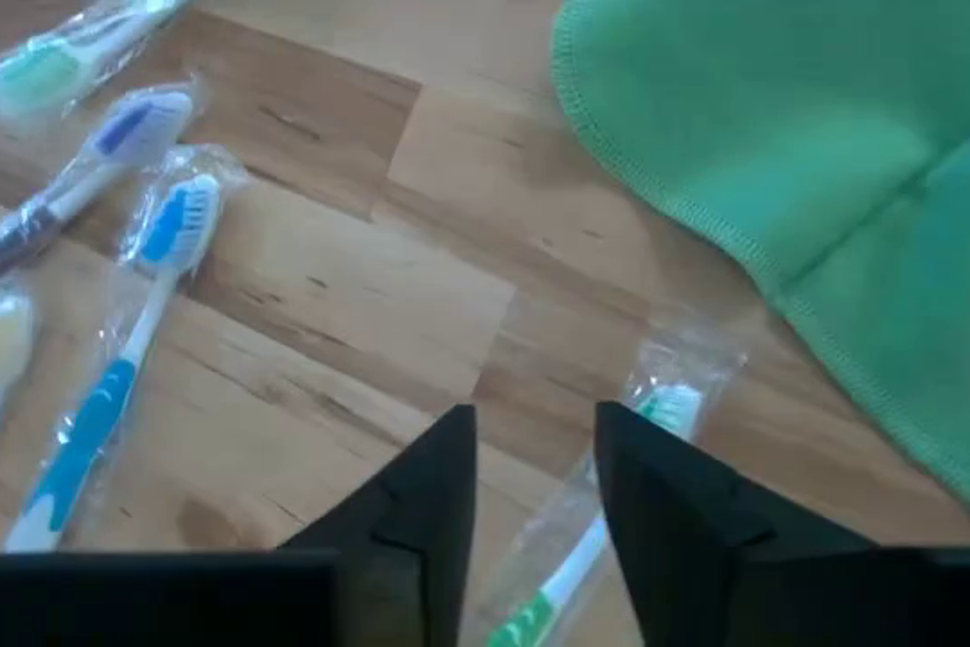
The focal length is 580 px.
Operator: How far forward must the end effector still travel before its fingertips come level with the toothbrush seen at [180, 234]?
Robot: ~0.073 m
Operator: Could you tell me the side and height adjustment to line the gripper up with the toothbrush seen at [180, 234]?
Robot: 0.102 m to the left, 0.020 m up
